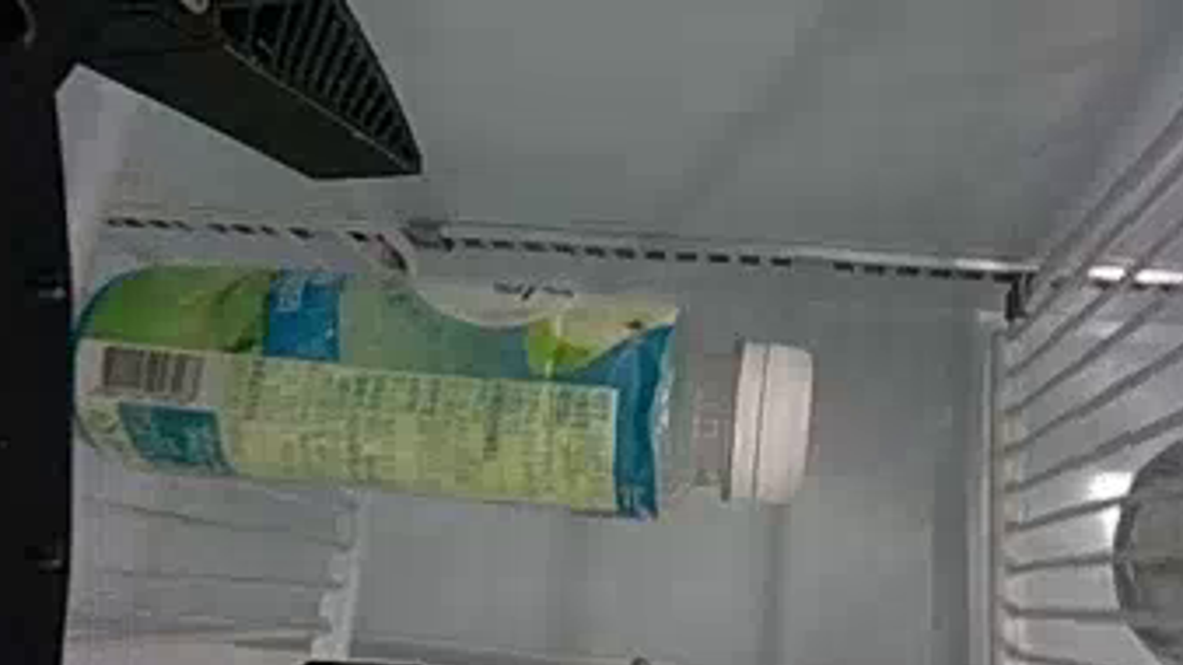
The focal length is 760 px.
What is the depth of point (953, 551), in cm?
34.8
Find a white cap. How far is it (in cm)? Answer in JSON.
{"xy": [775, 369], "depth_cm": 18.2}
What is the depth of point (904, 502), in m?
0.353
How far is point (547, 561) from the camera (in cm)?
35.2
